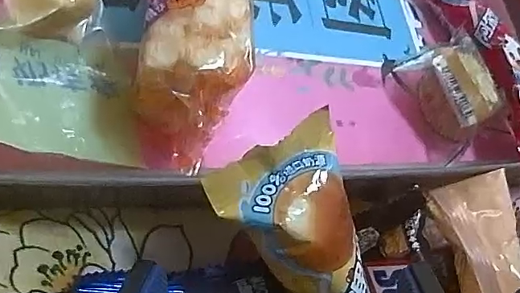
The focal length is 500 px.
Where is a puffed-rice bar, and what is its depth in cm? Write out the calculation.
Pixel: (197, 11)
Edges: (148, 8), (251, 24)
Span in pixels = √((251 - 148)² + (24 - 8)²) = 104 px
True span ≈ 3.0 cm
Distance from the camera = focal length · true span / span in pixels = 500 · 3.0 / 104 = 14.4 cm
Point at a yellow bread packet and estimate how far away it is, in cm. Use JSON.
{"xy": [305, 220], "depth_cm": 12.6}
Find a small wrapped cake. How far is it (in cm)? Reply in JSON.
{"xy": [450, 84], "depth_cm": 19.9}
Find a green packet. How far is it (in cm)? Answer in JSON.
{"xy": [16, 76], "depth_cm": 12.7}
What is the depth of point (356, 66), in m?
0.213
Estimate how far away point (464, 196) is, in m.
0.172
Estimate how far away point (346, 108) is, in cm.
20.1
